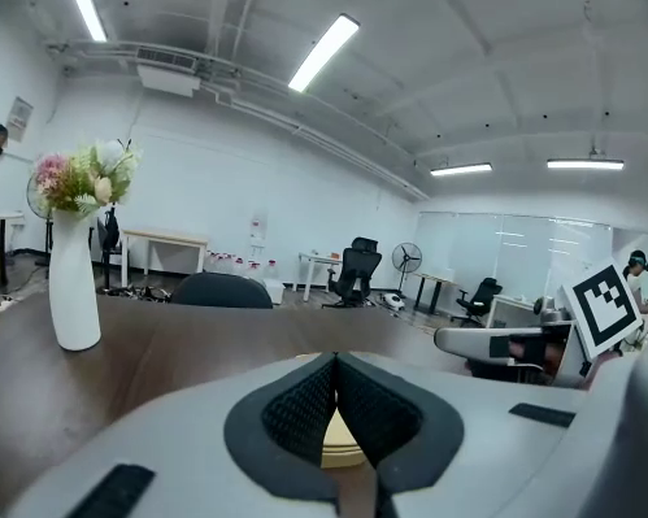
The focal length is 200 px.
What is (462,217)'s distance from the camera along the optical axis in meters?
3.815

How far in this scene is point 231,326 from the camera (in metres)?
0.453

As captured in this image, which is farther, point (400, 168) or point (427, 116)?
point (400, 168)

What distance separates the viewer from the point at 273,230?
126.33 inches

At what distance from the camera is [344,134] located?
135.07 inches

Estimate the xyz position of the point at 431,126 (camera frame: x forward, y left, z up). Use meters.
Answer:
(3.047, -2.059, 2.559)

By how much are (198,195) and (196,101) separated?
153.4cm

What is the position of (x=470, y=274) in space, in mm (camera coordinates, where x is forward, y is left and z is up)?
(3497, -3045, -335)

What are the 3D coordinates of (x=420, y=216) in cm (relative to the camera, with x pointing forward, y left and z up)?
(479.5, -253.5, 113.5)

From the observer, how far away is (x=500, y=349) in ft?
0.403

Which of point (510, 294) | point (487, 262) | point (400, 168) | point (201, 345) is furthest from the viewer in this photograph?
point (400, 168)

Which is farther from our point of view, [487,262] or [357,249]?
[487,262]

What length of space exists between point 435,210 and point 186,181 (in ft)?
17.081

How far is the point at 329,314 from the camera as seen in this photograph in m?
0.677

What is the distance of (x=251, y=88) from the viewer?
2.406 m

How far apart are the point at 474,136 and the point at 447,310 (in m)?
3.522

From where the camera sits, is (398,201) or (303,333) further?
(398,201)

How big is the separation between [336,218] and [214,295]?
3.250m

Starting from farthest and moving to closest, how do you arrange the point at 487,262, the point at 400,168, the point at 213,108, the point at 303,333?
the point at 400,168 → the point at 487,262 → the point at 213,108 → the point at 303,333

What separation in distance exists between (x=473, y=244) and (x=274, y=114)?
14.454ft

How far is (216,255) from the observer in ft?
8.815

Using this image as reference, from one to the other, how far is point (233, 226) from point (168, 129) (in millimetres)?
1842

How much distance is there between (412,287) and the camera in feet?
14.967
